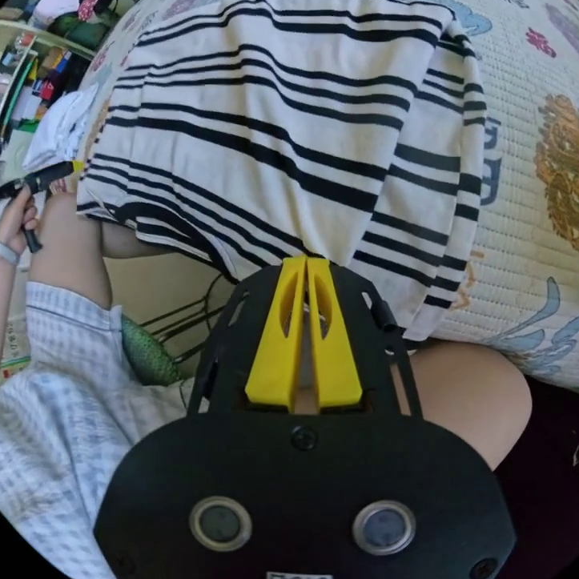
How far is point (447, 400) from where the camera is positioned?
0.14 m

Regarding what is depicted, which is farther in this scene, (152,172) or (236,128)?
(152,172)

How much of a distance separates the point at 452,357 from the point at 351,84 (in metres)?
0.23

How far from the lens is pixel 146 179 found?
0.19m

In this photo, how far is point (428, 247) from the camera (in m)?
0.13

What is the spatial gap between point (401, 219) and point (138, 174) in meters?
0.26

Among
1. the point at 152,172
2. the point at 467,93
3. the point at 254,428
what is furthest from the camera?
the point at 152,172

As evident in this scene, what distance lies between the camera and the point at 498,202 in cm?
10.4

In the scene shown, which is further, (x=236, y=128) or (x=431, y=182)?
(x=236, y=128)

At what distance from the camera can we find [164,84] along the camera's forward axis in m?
0.16

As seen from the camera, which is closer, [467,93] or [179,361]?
[467,93]

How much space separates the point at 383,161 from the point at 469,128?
0.07 meters

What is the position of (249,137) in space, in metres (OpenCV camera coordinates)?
(-0.033, -0.114, 0.145)

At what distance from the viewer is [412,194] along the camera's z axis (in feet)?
0.40

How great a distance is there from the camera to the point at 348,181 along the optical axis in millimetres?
129

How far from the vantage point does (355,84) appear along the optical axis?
110 mm

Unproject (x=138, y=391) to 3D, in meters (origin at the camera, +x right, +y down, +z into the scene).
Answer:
(-0.190, 0.130, 0.233)

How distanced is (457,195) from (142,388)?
376mm

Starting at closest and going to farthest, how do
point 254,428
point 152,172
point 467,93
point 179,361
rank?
point 254,428
point 467,93
point 152,172
point 179,361

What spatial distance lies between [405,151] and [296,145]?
75 millimetres

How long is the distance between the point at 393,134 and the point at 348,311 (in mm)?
115

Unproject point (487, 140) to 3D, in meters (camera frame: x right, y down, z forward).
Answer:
(0.140, -0.103, 0.096)

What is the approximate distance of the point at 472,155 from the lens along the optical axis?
3.88 inches
